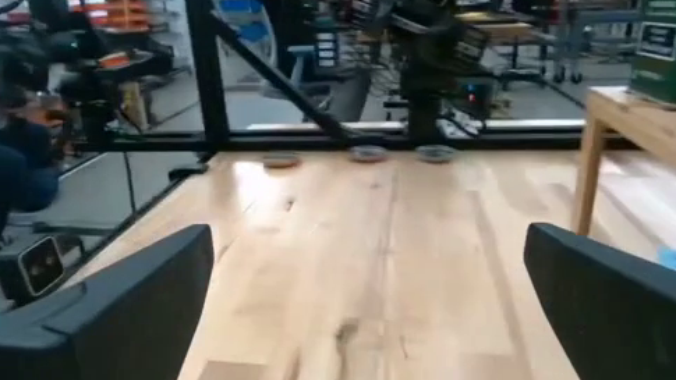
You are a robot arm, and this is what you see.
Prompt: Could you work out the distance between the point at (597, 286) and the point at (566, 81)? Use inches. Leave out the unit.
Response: 197.4

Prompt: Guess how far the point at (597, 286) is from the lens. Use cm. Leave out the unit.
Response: 8.4

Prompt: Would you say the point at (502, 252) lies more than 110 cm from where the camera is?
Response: no

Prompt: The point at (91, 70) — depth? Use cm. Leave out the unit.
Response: 78.3

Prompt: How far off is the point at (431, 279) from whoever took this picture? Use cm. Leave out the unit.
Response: 41.8

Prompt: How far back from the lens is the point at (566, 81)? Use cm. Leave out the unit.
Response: 445.7

